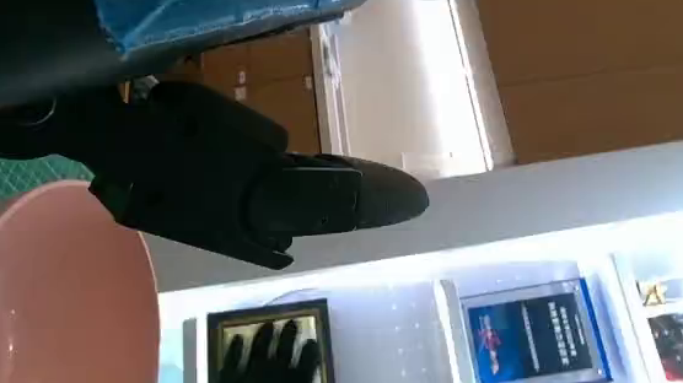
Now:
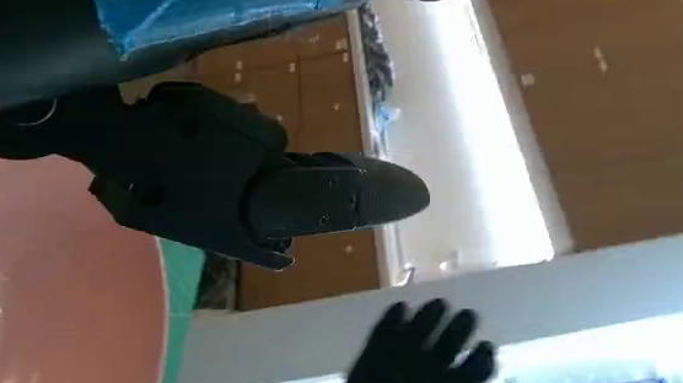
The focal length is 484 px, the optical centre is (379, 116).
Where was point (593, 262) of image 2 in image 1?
[534, 174]
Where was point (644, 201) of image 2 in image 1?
[583, 117]
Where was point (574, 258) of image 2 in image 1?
[514, 171]
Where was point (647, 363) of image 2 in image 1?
[571, 265]
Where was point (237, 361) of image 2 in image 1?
[178, 264]
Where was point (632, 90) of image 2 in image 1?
[585, 7]
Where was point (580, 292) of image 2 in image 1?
[519, 202]
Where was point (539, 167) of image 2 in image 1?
[488, 80]
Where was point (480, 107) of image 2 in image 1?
[434, 16]
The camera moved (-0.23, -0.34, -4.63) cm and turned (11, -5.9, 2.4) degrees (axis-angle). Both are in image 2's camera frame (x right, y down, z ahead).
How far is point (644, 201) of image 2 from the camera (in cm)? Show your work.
Match in image 1: (583, 117)
Lens distortion: small
With the camera's turn undone = (583, 117) rotated by (-11, 5.9, -2.4) degrees = (651, 203)
Shift in x = 651 - 644 = 7 px, too small to triangulate
Depth by eye ~ 182.0 cm
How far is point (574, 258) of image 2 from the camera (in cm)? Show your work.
Match in image 1: (514, 171)
Lens distortion: small
With the camera's turn undone = (514, 171) rotated by (-11, 5.9, -2.4) degrees = (581, 265)
Shift in x = 581 - 574 = 7 px, too small to triangulate
Depth by eye ~ 98.2 cm
